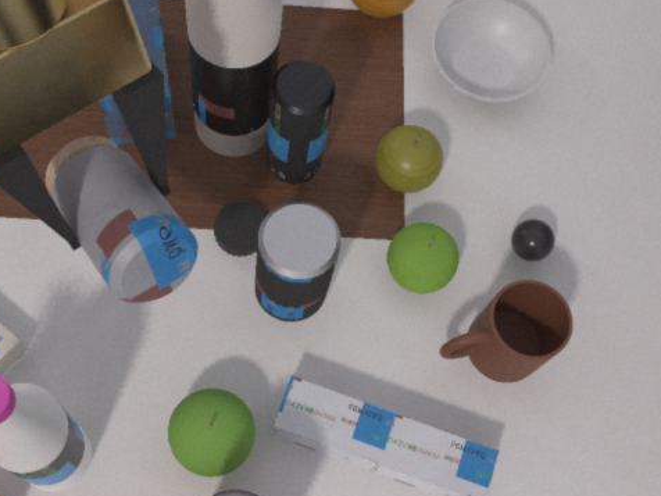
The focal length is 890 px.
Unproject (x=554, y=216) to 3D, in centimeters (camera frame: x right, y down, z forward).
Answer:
(21.6, -3.0, 86.9)

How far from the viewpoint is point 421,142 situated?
81.6cm

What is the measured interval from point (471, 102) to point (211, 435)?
1.423 ft

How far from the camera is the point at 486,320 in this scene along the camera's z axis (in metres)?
0.746

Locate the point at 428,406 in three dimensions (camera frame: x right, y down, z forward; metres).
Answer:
(0.087, 0.140, 0.785)

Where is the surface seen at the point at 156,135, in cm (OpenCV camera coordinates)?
(-11.6, -7.5, 58.9)

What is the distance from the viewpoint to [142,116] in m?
0.568

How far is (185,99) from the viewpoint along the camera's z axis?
2.867 feet

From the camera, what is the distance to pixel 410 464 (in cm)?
72.5

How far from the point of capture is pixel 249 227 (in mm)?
816

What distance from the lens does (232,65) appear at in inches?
28.14

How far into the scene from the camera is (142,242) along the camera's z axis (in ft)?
1.910

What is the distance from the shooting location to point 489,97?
2.936 ft
